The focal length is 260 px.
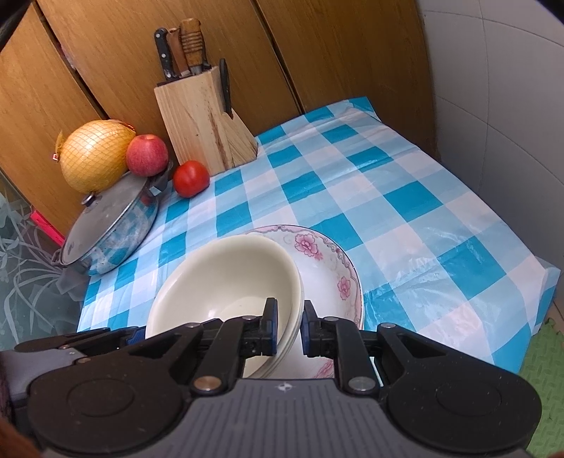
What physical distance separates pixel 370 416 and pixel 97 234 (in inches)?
18.14

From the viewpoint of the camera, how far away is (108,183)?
1.401 ft

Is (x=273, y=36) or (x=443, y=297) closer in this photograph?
(x=443, y=297)

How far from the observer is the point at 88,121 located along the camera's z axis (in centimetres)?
42.0

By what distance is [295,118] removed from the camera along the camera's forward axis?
54.2cm

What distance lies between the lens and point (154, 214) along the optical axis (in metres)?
0.465

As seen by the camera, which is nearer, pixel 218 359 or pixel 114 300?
pixel 218 359

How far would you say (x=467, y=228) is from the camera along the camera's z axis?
23.5 centimetres

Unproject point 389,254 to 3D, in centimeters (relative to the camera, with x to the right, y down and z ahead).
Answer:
(10.8, 1.0, 25.5)

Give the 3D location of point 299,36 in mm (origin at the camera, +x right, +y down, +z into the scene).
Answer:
(31, -422, 409)

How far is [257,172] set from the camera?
45.4 cm

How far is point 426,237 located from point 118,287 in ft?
1.538

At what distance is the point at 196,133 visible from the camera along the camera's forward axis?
439 mm

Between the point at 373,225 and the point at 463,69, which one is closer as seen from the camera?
the point at 373,225

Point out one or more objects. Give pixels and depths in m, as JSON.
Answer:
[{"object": "floral plate", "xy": [331, 267], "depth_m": 0.224}]

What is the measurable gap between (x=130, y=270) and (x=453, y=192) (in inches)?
20.19

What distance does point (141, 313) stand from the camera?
329 mm

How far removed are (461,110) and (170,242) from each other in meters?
0.718
